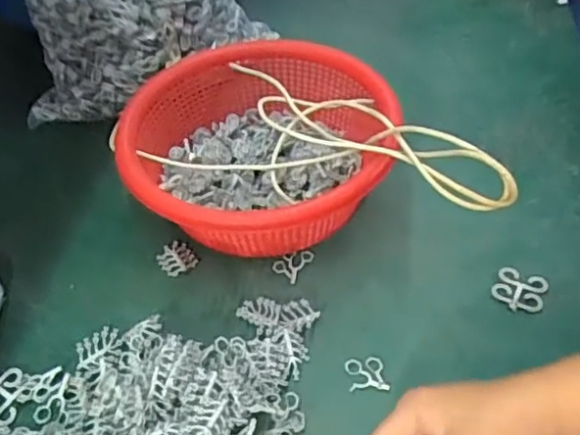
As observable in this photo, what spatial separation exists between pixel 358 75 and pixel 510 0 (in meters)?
0.289

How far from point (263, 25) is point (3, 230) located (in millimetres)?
376

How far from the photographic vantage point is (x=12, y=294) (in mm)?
511

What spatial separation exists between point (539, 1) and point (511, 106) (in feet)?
0.590

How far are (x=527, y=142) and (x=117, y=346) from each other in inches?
16.15

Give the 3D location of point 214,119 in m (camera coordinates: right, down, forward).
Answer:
(-0.074, -0.097, 0.605)

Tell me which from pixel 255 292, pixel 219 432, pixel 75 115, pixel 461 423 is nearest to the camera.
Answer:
pixel 461 423

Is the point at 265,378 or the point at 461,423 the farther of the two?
the point at 265,378

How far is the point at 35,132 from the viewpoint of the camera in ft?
2.154

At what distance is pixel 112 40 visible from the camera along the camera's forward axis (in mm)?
596

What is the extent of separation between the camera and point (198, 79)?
0.581 meters

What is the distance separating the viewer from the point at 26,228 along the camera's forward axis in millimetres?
561

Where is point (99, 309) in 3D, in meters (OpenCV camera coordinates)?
(-0.153, 0.074, 0.496)

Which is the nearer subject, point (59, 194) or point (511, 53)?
point (59, 194)

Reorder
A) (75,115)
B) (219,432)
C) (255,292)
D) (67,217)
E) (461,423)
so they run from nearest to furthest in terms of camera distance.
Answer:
(461,423)
(219,432)
(255,292)
(67,217)
(75,115)

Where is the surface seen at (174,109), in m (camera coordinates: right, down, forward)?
(-0.107, -0.100, 0.573)

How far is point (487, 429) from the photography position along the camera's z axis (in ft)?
1.014

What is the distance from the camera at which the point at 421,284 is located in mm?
489

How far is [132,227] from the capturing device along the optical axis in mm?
550

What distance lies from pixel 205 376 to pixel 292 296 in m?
0.105

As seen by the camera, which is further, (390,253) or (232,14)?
(232,14)

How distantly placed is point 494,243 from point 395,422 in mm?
218

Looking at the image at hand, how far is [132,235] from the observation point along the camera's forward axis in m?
0.544
